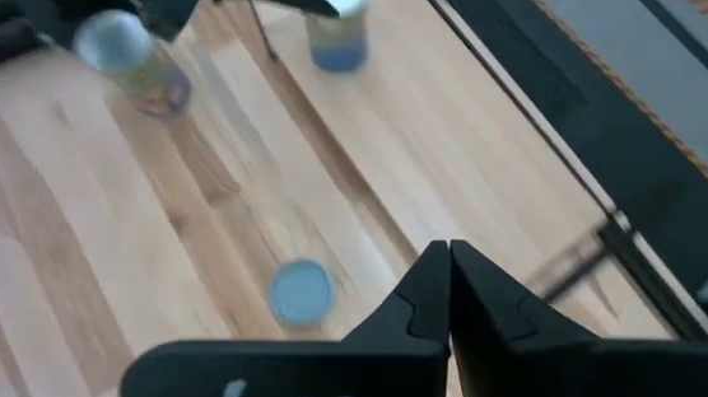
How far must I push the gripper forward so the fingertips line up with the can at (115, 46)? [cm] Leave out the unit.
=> 32.8
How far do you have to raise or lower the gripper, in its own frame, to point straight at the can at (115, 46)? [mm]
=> up 49
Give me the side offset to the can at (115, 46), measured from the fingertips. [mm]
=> left 300
